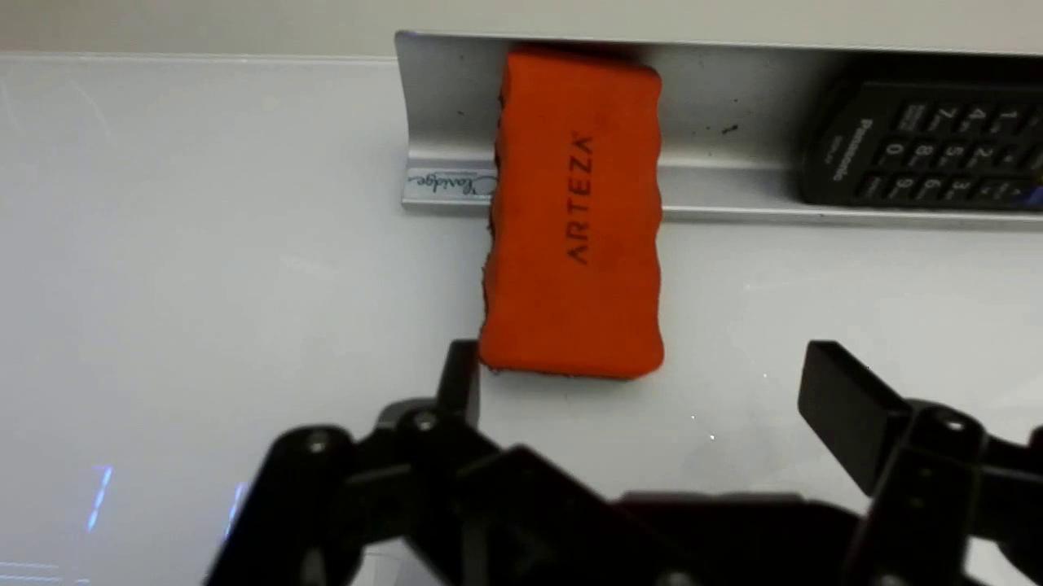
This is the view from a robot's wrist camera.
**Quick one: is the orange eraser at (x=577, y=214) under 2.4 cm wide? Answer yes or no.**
no

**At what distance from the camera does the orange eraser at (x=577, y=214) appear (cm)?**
roughly 18.8 cm

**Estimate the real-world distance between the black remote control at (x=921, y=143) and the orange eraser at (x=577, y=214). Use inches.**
roughly 5.1 in

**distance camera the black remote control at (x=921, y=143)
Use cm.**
roughly 21.2 cm

